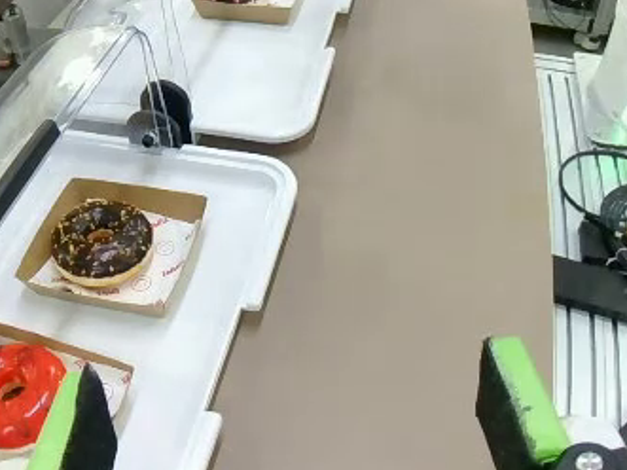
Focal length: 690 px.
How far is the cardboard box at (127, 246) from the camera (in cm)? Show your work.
Actual size: about 14.2 cm
Edge pixels: (39, 229), (188, 258)
Size in pixels = sqrt((188 - 39)^2 + (258 - 229)^2) = 152 px
Depth = focal length * actual size / size in pixels = 690 * 14.2 / 152 = 64.5 cm
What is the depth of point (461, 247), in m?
0.638
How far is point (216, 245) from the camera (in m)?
0.625
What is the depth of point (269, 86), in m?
0.812
